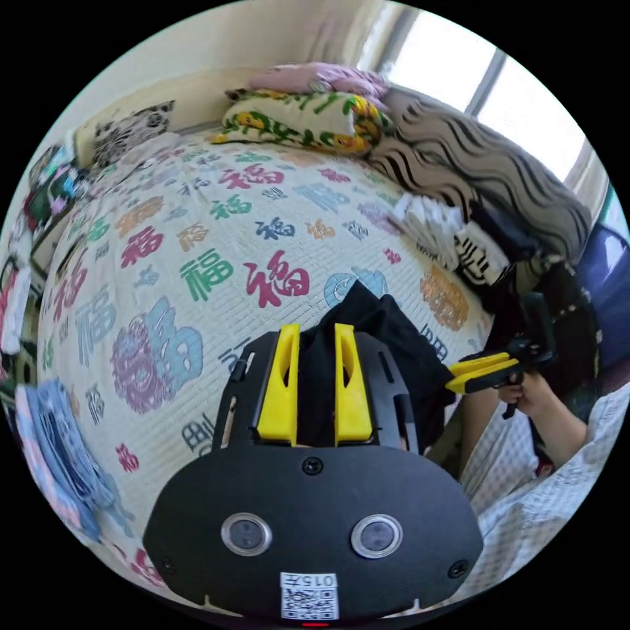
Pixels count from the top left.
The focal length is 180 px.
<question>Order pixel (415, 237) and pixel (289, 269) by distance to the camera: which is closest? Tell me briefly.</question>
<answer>Closer: pixel (289, 269)</answer>
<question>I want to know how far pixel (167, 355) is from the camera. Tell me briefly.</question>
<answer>Maybe 25.9 cm.</answer>
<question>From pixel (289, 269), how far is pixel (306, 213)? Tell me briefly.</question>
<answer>That's roughly 22.1 cm.</answer>
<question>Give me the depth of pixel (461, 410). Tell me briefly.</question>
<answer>Looks like 39.6 cm.</answer>
